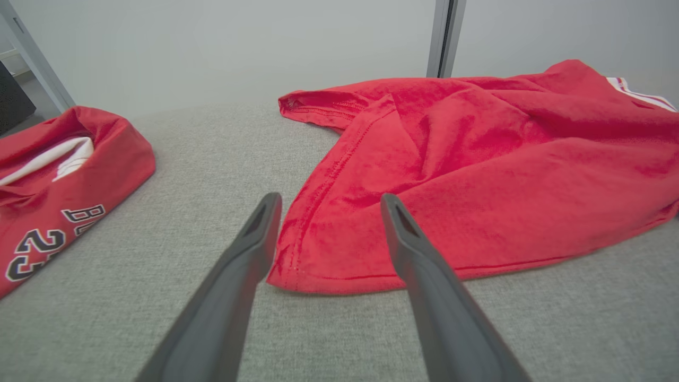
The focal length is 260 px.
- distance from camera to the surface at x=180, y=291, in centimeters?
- Roughly 15.3 cm from the viewpoint.
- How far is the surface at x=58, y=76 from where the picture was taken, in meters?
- The camera is 0.664 m from the surface at x=58, y=76.
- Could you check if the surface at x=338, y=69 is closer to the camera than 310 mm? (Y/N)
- N
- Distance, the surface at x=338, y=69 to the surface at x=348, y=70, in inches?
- Estimated: 1.0 in.
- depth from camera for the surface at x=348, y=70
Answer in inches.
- Looks like 26.0 in.
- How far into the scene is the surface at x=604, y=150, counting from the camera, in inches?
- I'd estimate 7.0 in.
